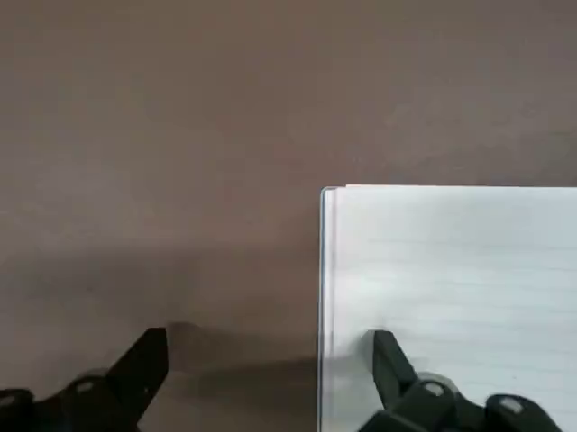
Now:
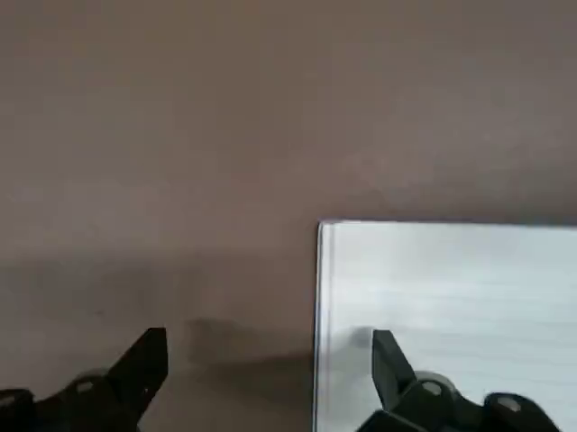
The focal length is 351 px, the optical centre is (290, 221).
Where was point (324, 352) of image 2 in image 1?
[327, 354]
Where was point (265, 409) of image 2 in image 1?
[264, 417]
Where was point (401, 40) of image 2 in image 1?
out of view
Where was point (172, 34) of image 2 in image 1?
out of view
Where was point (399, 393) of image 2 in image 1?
on the gripper
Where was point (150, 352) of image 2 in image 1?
on the gripper
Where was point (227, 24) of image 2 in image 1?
out of view
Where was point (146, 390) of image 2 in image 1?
on the gripper
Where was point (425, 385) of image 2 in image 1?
on the gripper
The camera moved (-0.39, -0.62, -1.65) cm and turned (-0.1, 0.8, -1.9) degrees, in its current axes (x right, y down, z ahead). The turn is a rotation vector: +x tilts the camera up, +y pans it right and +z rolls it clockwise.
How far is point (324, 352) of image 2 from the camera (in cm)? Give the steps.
Same point in image 1: (327, 354)
Lens distortion: small
Without the rotation = (327, 354) rotated by (0.1, -0.8, 1.9) degrees = (318, 354)
Shift in x = 318 - 324 = -6 px, too small to triangulate
Depth ≈ 16.3 cm
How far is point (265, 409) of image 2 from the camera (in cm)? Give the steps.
Same point in image 1: (264, 417)
Lens distortion: small
Without the rotation = (264, 417) rotated by (0.1, -0.8, 1.9) degrees = (253, 415)
Shift in x = 253 - 265 = -12 px
Pixels from centre = 253 - 290 = -37 px
Depth = (focal length × move right - pixels from centre × move ahead) / shift = (351 × (-0.39) - (-37) × (-1.65)) / (-12) = (-136.89 - 61.05) / (-12) = -197.94 / (-12) = 16.5 cm
